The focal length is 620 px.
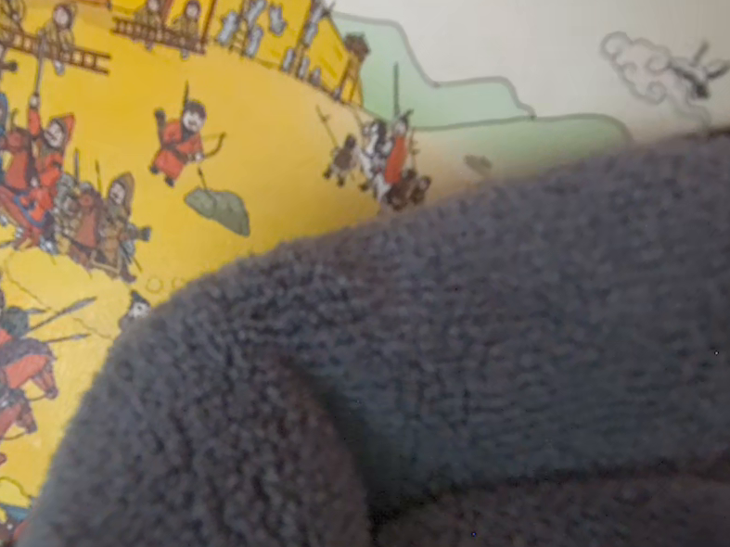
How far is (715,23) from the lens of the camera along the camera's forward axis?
0.334 feet

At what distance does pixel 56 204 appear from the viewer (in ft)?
0.332

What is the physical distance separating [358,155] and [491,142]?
0.063ft

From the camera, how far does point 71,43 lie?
0.100 m

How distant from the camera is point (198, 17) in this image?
10.0cm

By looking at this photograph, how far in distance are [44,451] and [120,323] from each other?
28 millimetres

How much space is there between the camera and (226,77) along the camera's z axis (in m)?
0.101

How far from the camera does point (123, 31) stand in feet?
0.329

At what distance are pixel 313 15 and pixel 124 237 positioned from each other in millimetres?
43

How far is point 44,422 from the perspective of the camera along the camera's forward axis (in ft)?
0.337

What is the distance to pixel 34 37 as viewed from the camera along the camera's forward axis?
10.0 centimetres

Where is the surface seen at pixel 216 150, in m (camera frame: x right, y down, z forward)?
(-0.024, -0.018, 0.101)

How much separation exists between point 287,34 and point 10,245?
0.057 meters

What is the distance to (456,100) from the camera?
10.1 centimetres

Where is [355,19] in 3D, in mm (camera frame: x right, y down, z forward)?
(-3, -34, 100)

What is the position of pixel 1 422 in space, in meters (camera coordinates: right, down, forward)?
(-0.067, 0.025, 0.103)
